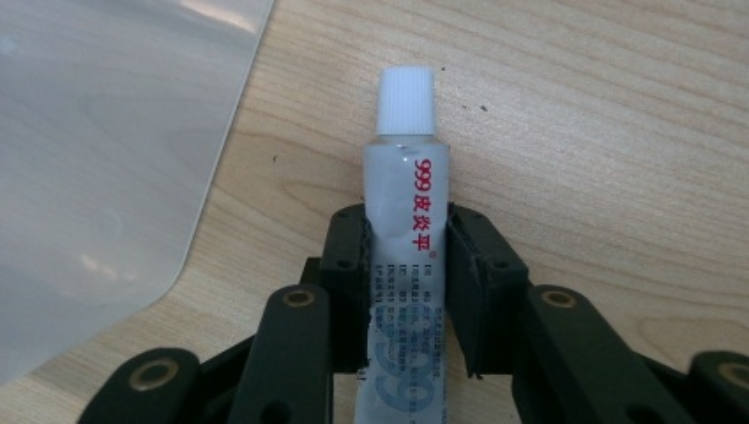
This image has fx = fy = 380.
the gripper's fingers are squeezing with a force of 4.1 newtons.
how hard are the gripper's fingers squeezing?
4.1 newtons

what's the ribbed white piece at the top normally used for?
closing the tube

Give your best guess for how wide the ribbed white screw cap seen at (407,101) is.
1.2 centimeters.

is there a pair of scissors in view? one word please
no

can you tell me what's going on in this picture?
a black two-fingered gripper is holding a white tube with red and dark printing, over a light wood-grain surface. the tube has a ribbed white cap that's still on. a translucent plastic item sits off to the left.

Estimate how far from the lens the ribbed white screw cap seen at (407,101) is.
8.3 centimeters.

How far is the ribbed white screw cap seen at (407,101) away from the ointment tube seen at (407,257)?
3.4 centimeters.

